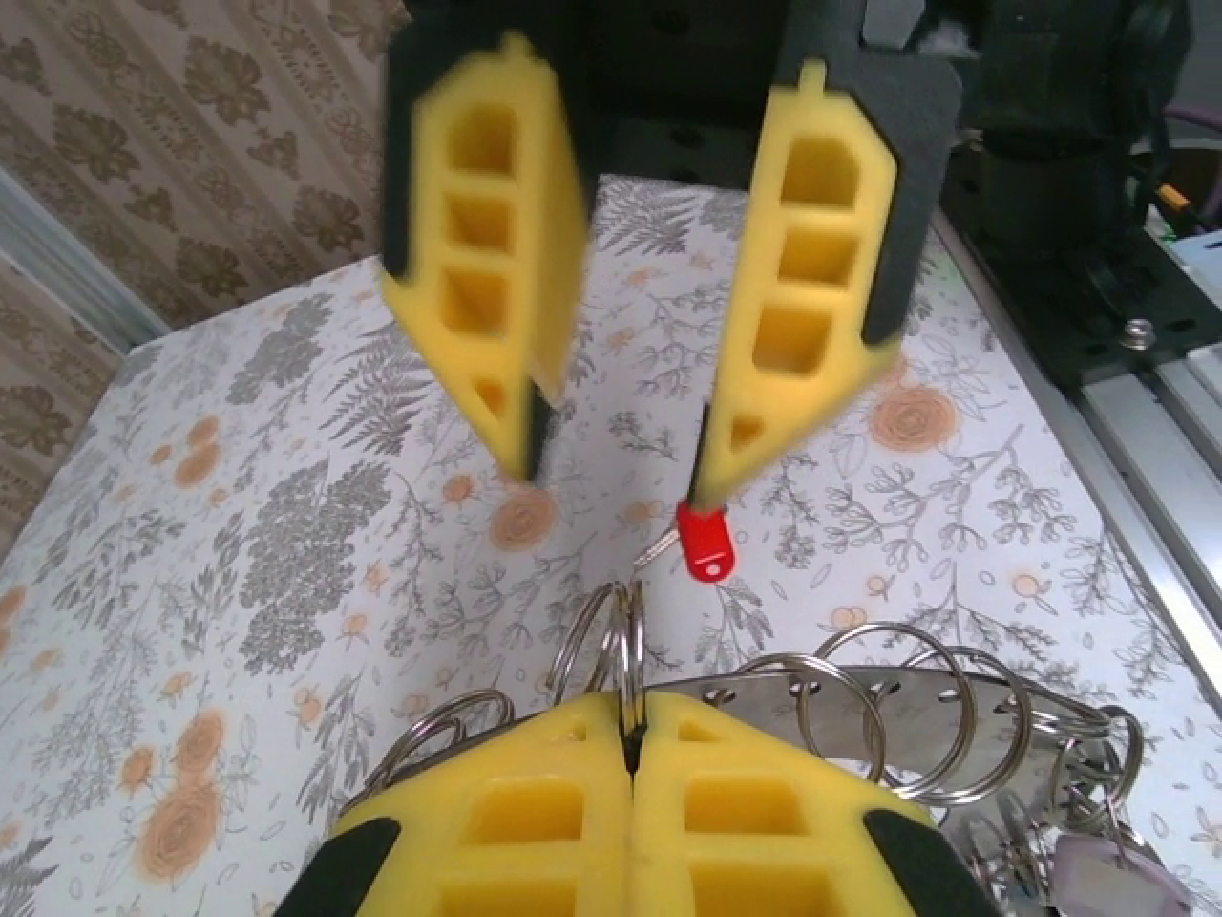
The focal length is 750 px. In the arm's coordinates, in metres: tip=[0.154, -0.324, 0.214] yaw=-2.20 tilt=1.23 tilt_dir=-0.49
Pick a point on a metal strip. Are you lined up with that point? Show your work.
Metal strip: at (1165, 581)
Going straight down, the gripper lands at: (631, 731)
Offset right in the picture ≈ 0.132 m
Offset up in the picture ≈ 0.111 m
Picture right, in the arm's axes = (cos(yaw), sin(yaw)) = (cos(-2.20), sin(-2.20)) = (-0.589, -0.808)
Picture up, in the arm's axes = (-sin(yaw), cos(yaw)) = (0.808, -0.589)
Move = offset right × picture right + offset up × picture up = 0.132 × (-0.589, -0.808) + 0.111 × (0.808, -0.589) = (0.012, -0.172) m
New position = tip + move = (0.154, -0.324) + (0.012, -0.172) = (0.166, -0.496) m
Length of the move = √(0.012² + (-0.172)²) = 0.172 m
Lined up (within 0.02 m)? 0.172 ≥ 0.02, so no
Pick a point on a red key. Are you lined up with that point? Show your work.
Red key: at (707, 539)
Going straight down, the gripper lands at: (631, 731)
Offset right in the picture ≈ -0.034 m (measured in the arm's xy plane; from this camera angle, the point appears right of the landing spot)
Offset up in the picture ≈ 0.169 m
Picture right, in the arm's axes = (cos(yaw), sin(yaw)) = (cos(-2.20), sin(-2.20)) = (-0.589, -0.808)
Picture up, in the arm's axes = (-sin(yaw), cos(yaw)) = (0.808, -0.589)
Move = offset right × picture right + offset up × picture up = -0.034 × (-0.589, -0.808) + 0.169 × (0.808, -0.589) = (0.157, -0.072) m
New position = tip + move = (0.154, -0.324) + (0.157, -0.072) = (0.311, -0.396) m
Length of the move = √(0.157² + (-0.072)²) = 0.173 m
Lined up (within 0.02 m)? 0.173 ≥ 0.02, so no
